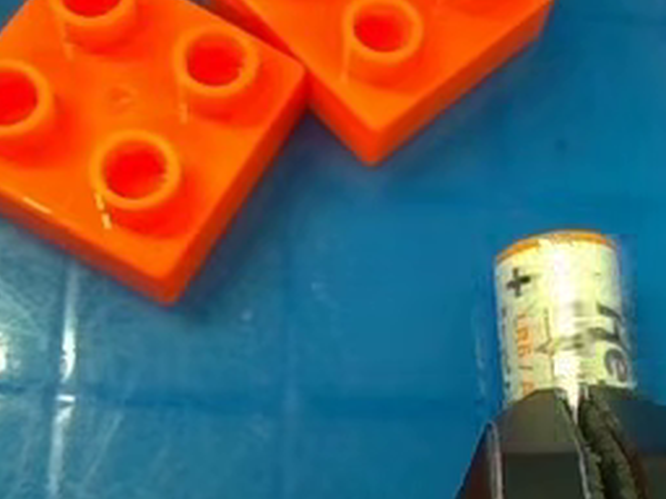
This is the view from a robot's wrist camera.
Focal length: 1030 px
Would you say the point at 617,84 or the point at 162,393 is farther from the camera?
It would be the point at 617,84.
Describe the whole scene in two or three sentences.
Two bright orange toy bricks with hollow round studs lie on a shiny blue surface, both cut off by the edges of the photo. At the lower right, dark gripper jaws are at the lower end of a whitish cylindrical battery with an orange rim.
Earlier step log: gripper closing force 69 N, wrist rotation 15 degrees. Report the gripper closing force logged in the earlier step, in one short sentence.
The logged gripper closing force was 69 N.
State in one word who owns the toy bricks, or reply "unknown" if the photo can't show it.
Unknown
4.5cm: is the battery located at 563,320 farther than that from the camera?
yep
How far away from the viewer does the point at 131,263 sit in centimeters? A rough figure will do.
Roughly 11cm from the viewpoint.
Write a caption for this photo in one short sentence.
A gripper and a battery beside orange toy bricks on a blue surface.
